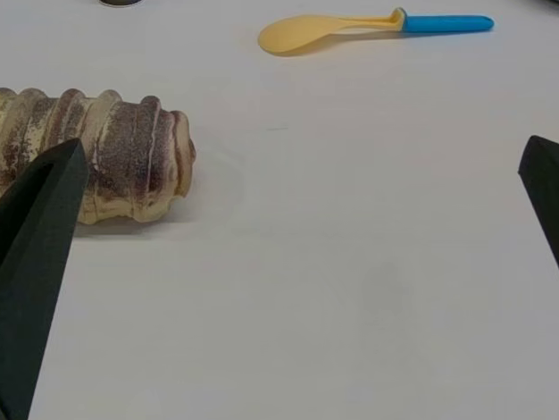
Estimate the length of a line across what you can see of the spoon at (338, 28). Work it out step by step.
Real size ≈ 15.3 cm
Endpoints: (258, 38), (464, 15)
Apparent size = √((464 - 258)² + (38 - 15)²) = 207 px
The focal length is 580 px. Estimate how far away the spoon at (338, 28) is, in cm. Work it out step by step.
Distance = focal length · real size / apparent size = 580 · 15.3 / 207 = 42.9 cm
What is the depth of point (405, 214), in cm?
27.6
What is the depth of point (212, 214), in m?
0.272
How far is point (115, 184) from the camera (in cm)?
24.6
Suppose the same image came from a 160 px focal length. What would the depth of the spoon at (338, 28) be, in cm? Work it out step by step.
Distance = focal length · real size / apparent size = 160 · 15.3 / 207 = 11.8 cm
